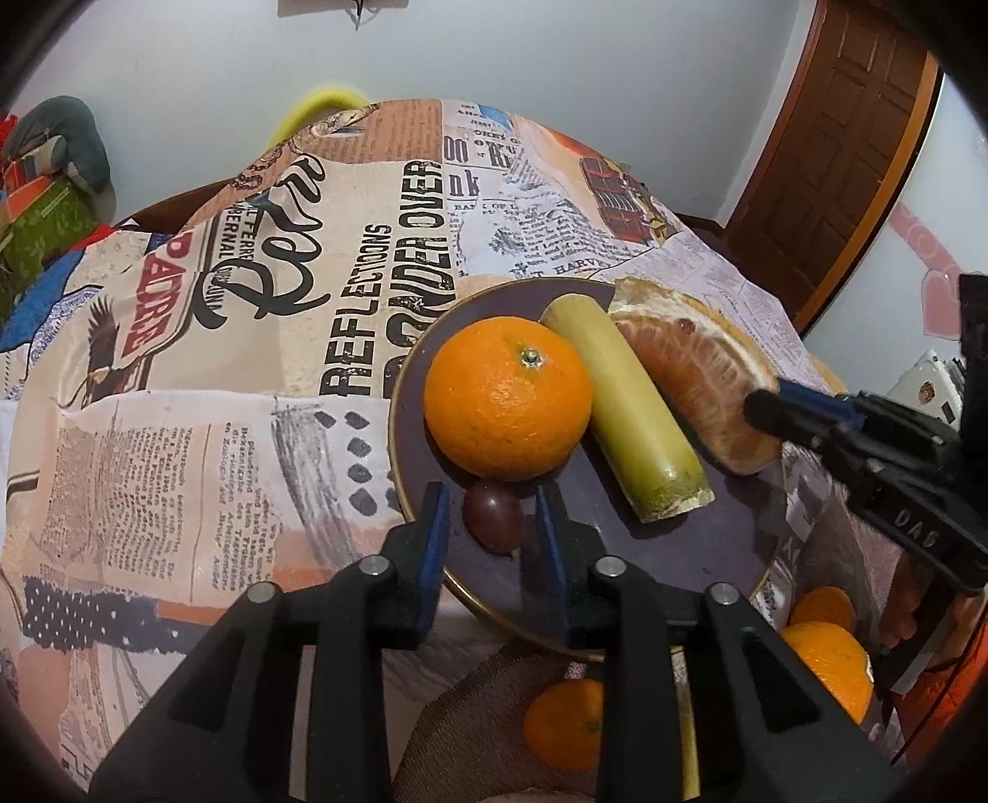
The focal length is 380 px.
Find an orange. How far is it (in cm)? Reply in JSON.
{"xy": [509, 394], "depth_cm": 12.1}
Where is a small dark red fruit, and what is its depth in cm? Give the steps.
Location: (492, 508)
Endpoints: (462, 513), (523, 521)
Apparent span = sqrt((523 - 462)^2 + (521 - 513)^2) = 62 px
Physical span ≈ 2.1 cm
Depth = focal length * physical span / apparent span = 380 * 2.1 / 62 = 12.9 cm
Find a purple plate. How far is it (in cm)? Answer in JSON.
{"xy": [728, 539], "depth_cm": 14.2}
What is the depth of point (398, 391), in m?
0.150
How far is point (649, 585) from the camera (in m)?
0.069
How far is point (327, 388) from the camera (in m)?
0.155
